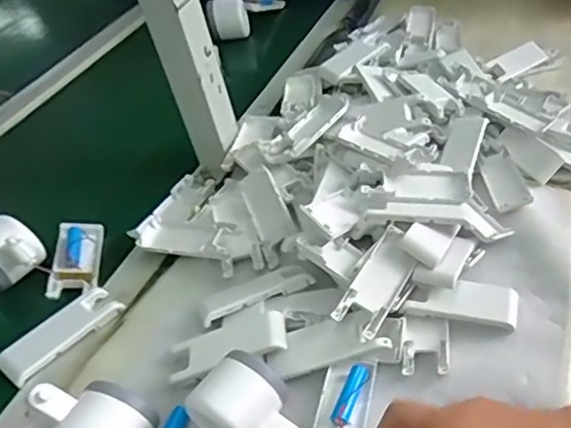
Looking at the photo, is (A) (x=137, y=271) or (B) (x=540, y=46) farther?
(B) (x=540, y=46)

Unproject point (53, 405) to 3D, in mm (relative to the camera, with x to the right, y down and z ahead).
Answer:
(-153, 133, 432)

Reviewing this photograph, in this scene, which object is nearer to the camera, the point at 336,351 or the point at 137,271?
the point at 336,351

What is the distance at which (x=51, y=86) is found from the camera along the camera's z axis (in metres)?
0.877

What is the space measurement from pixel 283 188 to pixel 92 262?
201 mm

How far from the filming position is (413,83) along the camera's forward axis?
0.697m

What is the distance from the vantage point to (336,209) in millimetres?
544

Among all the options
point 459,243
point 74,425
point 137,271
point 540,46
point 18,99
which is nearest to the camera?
point 74,425

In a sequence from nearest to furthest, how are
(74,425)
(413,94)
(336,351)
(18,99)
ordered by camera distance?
(74,425), (336,351), (413,94), (18,99)

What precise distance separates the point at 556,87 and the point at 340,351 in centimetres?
47.2

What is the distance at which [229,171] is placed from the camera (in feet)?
2.213

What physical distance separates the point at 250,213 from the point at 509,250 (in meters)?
0.262

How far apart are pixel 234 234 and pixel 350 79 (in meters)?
0.288

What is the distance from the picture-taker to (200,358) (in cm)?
49.7

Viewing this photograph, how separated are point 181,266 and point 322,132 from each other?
20.5 cm

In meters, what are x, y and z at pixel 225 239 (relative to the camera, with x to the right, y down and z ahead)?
(-0.054, 0.026, 0.592)

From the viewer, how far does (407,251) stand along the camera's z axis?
1.630ft

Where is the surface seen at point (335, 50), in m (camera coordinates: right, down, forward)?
(0.072, -0.216, 0.798)

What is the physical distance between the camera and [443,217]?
51.3cm

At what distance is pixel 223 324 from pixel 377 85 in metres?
0.353

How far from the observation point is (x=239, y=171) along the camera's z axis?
66.9 centimetres

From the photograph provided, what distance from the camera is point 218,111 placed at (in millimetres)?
674
